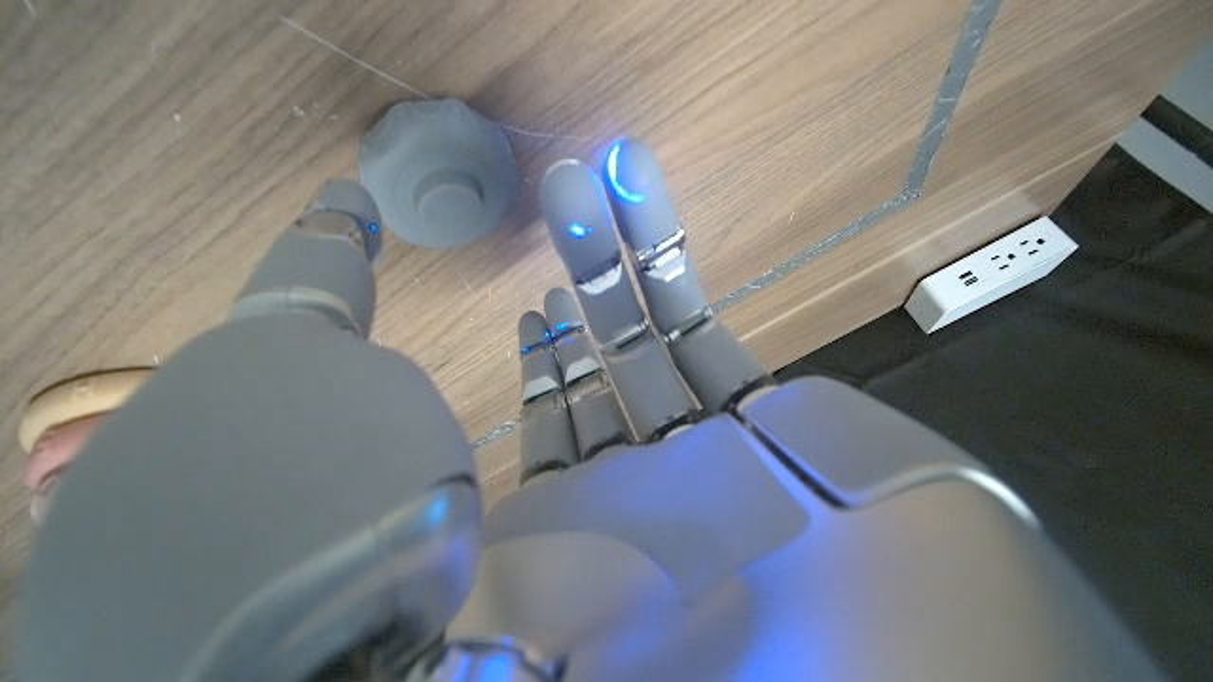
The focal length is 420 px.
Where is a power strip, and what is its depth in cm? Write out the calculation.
Location: (995, 271)
Endpoints: (977, 250), (1001, 296)
Apparent span = sqrt((1001 - 977)**2 + (296 - 250)**2) = 52 px
Physical span ~ 5.4 cm
Depth = focal length * physical span / apparent span = 420 * 5.4 / 52 = 43.6 cm
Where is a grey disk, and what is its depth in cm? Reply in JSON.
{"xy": [440, 175], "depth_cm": 15.6}
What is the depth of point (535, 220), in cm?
21.8
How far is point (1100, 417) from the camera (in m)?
0.432
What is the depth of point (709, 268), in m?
0.312
